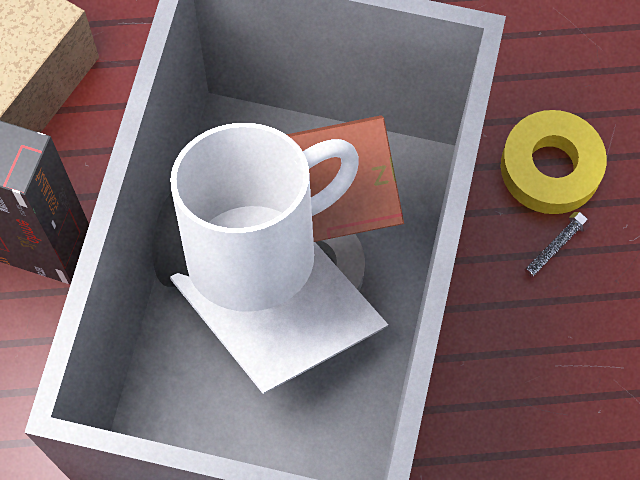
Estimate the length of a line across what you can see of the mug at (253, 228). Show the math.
Physical span ~ 10.4 cm
Opposite edges: (238, 310), (272, 128)
Span in pixels = sqrt((272 - 238)**2 + (310 - 128)**2) = 185 px
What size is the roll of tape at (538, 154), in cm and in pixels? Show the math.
Physical span ~ 6.9 cm
Opposite edges: (507, 138), (598, 184)
Span in pixels = sqrt((598 - 507)**2 + (184 - 138)**2) = 102 px
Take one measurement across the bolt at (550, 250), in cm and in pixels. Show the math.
Physical span ~ 5.8 cm
Opposite edges: (527, 274), (585, 216)
Span in pixels = sqrt((585 - 527)**2 + (274 - 216)**2) = 82 px
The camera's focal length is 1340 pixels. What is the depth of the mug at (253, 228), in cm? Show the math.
Distance from the camera = focal length * physical span / span in pixels = 1340 * 10.4 / 185 = 75.3 cm
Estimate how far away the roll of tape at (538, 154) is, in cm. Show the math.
Distance from the camera = focal length * physical span / span in pixels = 1340 * 6.9 / 102 = 90.6 cm
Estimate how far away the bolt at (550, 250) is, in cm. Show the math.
Distance from the camera = focal length * physical span / span in pixels = 1340 * 5.8 / 82 = 94.8 cm
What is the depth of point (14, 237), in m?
0.840
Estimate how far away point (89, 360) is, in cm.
76.2
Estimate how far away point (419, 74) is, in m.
0.853
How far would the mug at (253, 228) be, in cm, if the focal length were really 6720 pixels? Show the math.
Distance from the camera = focal length * physical span / span in pixels = 6720 * 10.4 / 185 = 377.8 cm
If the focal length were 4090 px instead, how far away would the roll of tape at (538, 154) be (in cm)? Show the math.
Distance from the camera = focal length * physical span / span in pixels = 4090 * 6.9 / 102 = 276.7 cm
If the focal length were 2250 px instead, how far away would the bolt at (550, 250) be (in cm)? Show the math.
Distance from the camera = focal length * physical span / span in pixels = 2250 * 5.8 / 82 = 159.1 cm
